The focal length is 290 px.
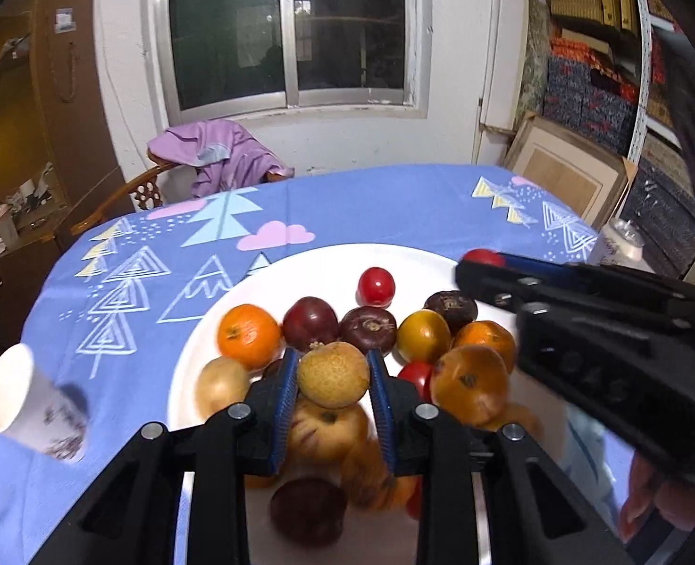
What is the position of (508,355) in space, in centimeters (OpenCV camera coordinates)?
(10.4, 4.6, 16.2)

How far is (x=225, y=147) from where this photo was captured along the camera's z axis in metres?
0.773

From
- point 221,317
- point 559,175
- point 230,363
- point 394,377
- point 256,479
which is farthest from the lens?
point 559,175

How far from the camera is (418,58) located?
39.60 inches

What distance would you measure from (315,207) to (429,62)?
1.132 m

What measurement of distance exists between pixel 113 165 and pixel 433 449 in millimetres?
1383

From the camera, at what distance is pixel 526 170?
3.690 ft

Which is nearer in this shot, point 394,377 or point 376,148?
point 394,377

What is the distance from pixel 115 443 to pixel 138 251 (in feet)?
0.840

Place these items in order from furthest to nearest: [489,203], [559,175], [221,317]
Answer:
1. [559,175]
2. [489,203]
3. [221,317]

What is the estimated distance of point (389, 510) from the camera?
0.102 meters

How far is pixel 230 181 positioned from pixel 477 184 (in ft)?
2.323

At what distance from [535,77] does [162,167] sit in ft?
5.705

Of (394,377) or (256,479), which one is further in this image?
(256,479)

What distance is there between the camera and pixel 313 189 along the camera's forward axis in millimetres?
398

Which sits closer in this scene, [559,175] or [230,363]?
[230,363]

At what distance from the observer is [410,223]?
1.138 ft

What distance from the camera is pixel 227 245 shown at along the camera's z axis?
1.029 feet

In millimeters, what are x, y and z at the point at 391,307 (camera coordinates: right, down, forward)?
(37, 21, 238)

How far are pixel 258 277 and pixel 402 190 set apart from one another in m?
0.269

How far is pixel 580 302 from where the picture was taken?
2.56 inches

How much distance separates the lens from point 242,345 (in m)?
0.169

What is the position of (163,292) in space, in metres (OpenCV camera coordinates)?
(-0.191, 0.010, 0.258)
